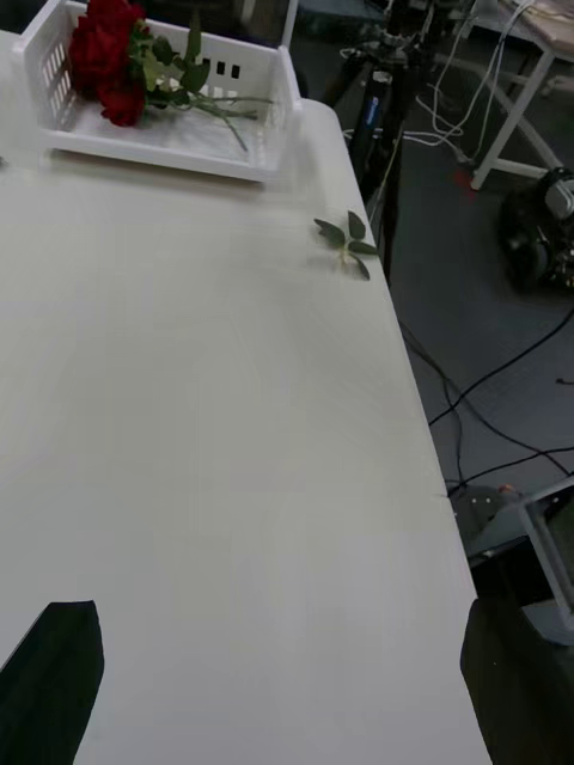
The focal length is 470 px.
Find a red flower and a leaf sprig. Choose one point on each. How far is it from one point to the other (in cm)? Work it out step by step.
Red flower: pixel (126, 104), depth ≈ 69.3 cm
Leaf sprig: pixel (335, 237), depth ≈ 66.4 cm
Offset across the image ≈ 37.3 cm
Depth offset = 69.3 - 66.4 = 2.9 cm
Total distance = √(offset across the image² + depth offset²) = √(37.3² + 2.9²) = 37.4 cm
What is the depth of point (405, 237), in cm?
216.4
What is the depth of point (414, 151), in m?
2.761
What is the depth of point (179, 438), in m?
0.422
